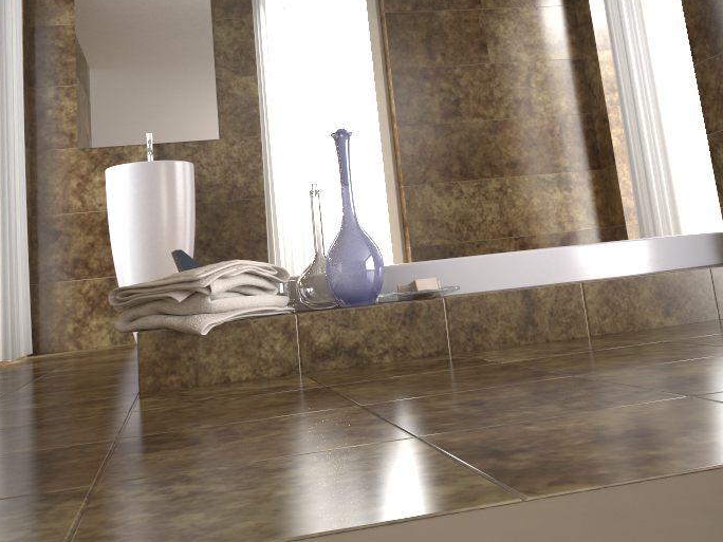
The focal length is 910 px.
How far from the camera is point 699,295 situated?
2.23 m

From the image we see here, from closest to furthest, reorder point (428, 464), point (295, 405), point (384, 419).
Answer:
point (428, 464) → point (384, 419) → point (295, 405)

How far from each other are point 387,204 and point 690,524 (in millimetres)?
4896

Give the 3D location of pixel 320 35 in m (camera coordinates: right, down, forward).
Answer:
(-0.25, -1.39, 5.32)

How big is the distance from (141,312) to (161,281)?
9 centimetres

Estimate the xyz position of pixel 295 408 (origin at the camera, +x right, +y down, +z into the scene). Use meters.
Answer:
(-0.10, 0.20, 1.44)

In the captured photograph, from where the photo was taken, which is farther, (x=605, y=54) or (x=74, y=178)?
(x=605, y=54)

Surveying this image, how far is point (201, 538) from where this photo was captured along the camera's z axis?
73 cm

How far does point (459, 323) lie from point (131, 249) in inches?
116

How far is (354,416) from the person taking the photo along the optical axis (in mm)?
1280

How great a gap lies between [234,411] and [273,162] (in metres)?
3.86

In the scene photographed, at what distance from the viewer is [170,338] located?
200cm

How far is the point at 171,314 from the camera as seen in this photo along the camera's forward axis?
6.69 ft

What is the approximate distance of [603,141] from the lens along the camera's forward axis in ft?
18.3

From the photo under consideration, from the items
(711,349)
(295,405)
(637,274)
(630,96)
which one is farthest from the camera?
(630,96)

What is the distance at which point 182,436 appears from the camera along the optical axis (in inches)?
50.2

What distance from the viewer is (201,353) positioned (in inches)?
79.1

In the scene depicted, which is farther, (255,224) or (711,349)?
(255,224)

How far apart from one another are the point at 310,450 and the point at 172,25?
4.54 meters

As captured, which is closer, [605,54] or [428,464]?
[428,464]

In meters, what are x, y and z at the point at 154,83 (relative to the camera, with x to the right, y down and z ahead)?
(-1.18, -1.05, 5.14)

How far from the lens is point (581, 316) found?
2169 mm

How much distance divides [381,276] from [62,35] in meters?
3.66
